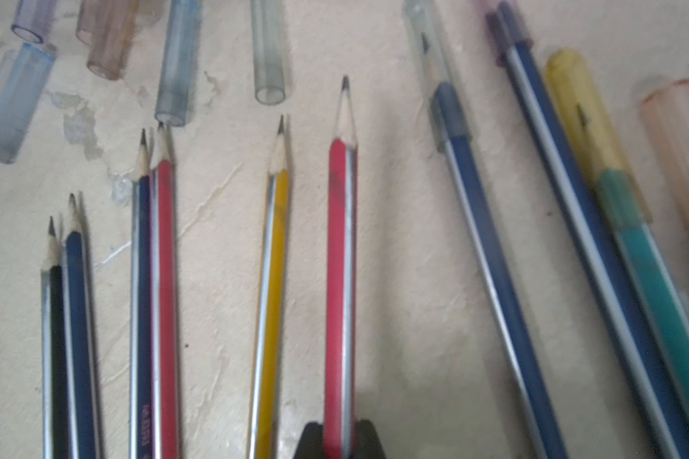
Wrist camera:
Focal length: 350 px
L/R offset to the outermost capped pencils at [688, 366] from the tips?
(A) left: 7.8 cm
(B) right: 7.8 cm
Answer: B
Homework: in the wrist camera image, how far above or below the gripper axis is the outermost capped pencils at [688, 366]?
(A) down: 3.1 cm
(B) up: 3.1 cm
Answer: B
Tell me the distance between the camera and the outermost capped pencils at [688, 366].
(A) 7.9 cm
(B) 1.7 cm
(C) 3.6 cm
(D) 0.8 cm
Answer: A
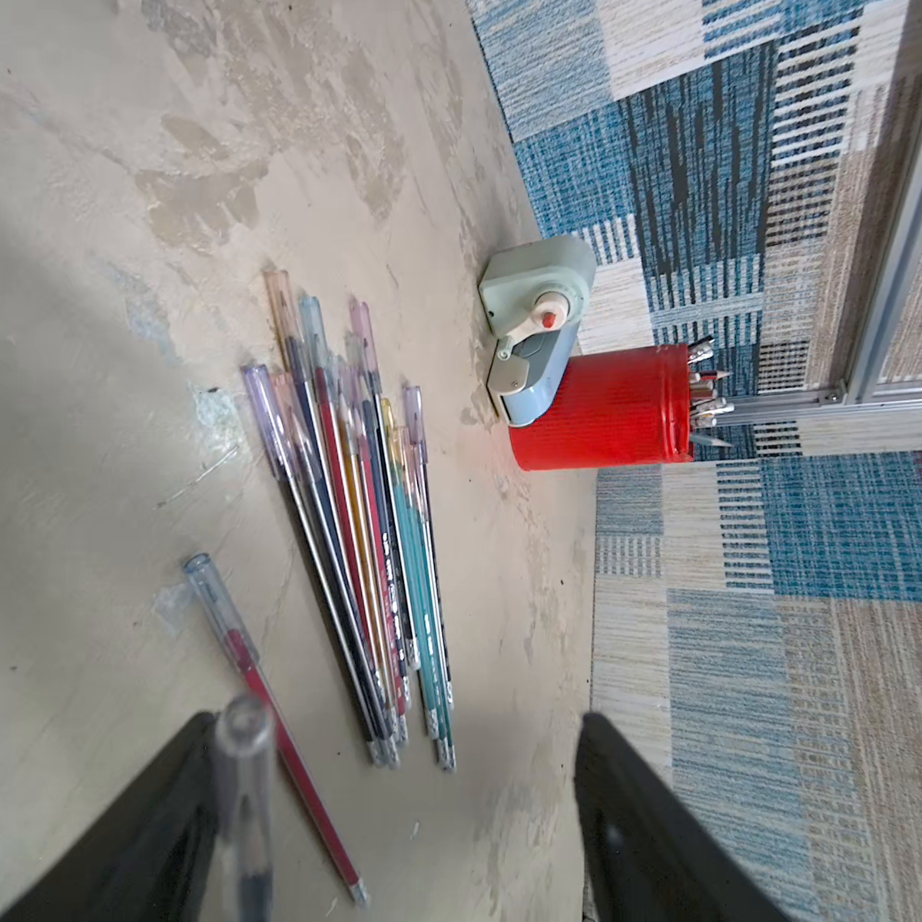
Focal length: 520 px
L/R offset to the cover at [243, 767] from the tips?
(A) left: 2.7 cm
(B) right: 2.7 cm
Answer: A
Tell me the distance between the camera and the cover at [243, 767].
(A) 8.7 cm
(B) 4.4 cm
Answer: A
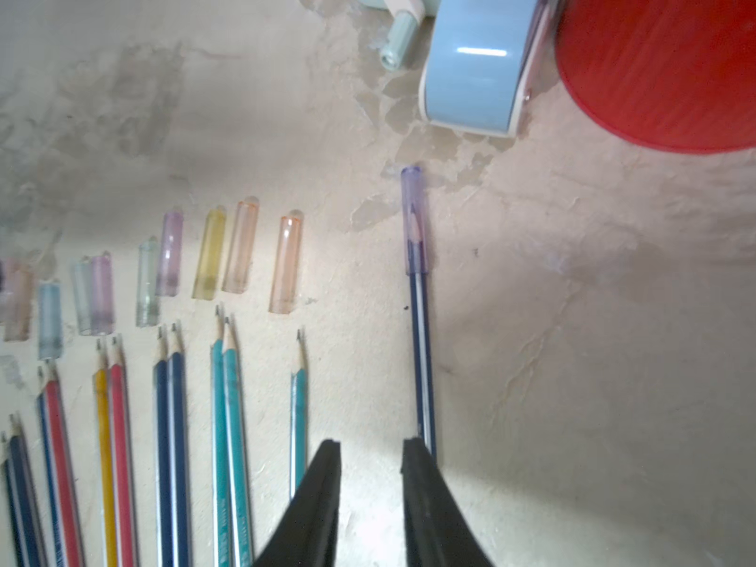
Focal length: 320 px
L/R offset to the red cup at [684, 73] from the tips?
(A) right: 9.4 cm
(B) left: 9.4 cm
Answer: A
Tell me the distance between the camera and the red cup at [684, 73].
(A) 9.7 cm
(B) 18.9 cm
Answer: A
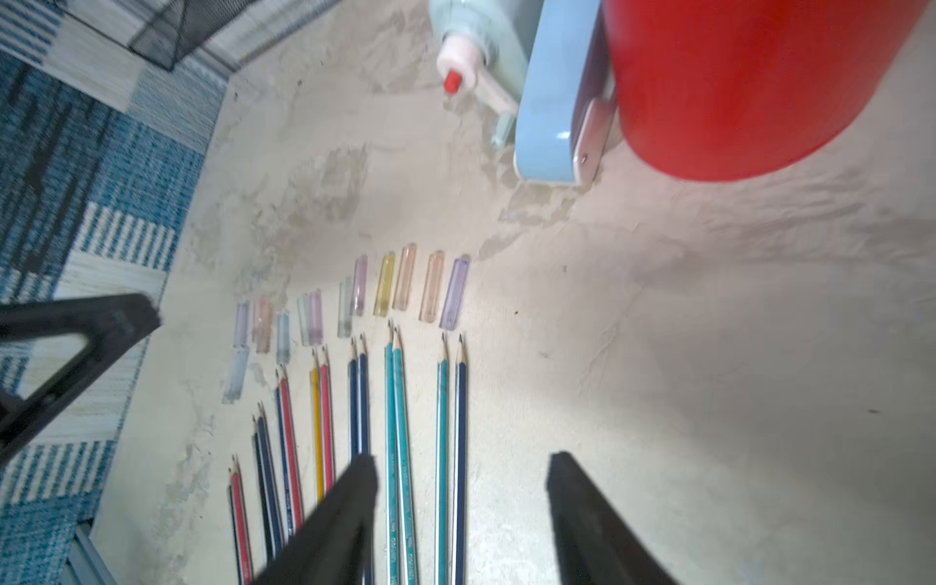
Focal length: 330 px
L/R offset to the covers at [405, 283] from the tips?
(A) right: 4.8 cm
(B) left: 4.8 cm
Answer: B
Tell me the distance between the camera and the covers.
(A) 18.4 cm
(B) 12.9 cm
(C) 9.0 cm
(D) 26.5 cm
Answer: D
